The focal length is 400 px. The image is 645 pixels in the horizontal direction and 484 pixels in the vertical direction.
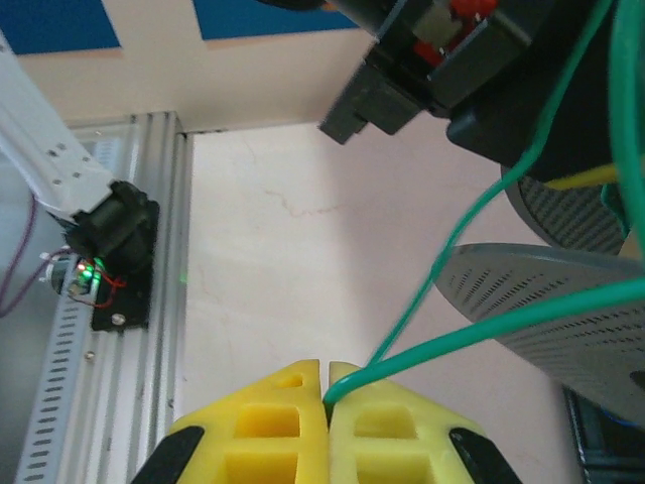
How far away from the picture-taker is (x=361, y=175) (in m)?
0.632

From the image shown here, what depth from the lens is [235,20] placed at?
602 mm

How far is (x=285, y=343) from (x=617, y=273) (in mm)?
430

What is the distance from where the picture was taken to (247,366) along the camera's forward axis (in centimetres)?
46.3

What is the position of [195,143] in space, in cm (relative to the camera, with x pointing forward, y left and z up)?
(67.3, 21.4, 16.8)

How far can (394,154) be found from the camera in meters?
0.658

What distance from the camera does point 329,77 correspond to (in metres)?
0.705

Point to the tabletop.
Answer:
[262, 251]

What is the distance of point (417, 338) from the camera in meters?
0.482

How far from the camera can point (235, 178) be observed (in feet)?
2.057

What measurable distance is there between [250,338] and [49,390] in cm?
23.2

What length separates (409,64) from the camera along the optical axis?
0.282 feet

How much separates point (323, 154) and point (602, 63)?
58.5 centimetres

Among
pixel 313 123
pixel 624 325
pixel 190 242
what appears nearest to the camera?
pixel 624 325

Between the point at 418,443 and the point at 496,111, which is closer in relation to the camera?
the point at 418,443

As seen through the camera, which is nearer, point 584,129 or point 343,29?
point 584,129

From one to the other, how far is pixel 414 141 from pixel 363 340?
36.6cm

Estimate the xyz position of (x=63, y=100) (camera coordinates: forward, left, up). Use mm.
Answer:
(667, 436, 241)
